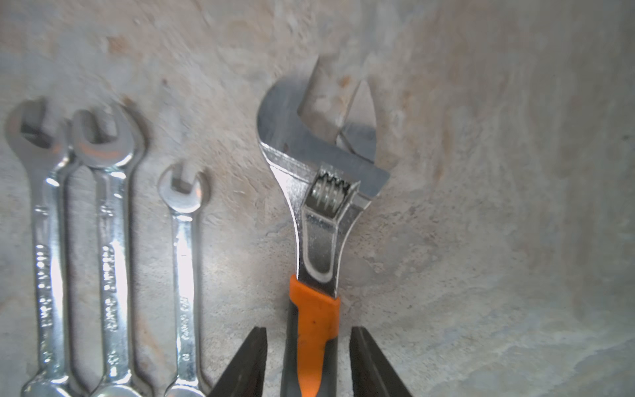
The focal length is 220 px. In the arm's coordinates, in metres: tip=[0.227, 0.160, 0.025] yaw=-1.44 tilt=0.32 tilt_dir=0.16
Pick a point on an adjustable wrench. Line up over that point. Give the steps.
Adjustable wrench: at (319, 192)
Going straight down, the gripper lands at: (312, 332)
Error right in the image ≈ 0.002 m
Error up in the image ≈ 0.055 m
Image right, in the arm's axes = (cos(yaw), sin(yaw)) = (cos(-1.44), sin(-1.44)) = (0.130, -0.991)
Image up, in the arm's axes = (-sin(yaw), cos(yaw)) = (0.991, 0.130)
Move = error right × image right + error up × image up = 0.002 × (0.130, -0.991) + 0.055 × (0.991, 0.130) = (0.055, 0.005) m
Goal = tip + move = (0.227, 0.160) + (0.055, 0.005) = (0.282, 0.165) m
Distance to move = √(0.055² + 0.005²) = 0.055 m
Lined up before moving (within 0.02 m)? 0.055 ≥ 0.02, so no
